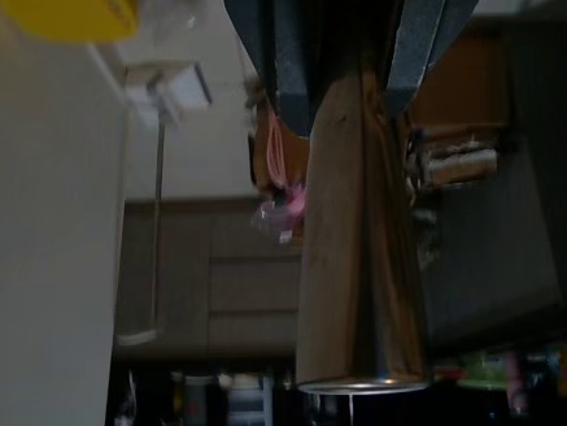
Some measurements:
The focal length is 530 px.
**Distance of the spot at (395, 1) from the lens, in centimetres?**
Roughly 7.2 cm.

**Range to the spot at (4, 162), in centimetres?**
About 96.3 cm from the camera.

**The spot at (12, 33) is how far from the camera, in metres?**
0.971 m.

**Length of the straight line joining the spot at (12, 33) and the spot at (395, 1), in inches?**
That's roughly 42.8 in.

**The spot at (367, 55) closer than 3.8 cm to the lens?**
Nope.

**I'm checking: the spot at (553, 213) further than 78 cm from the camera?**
Yep.

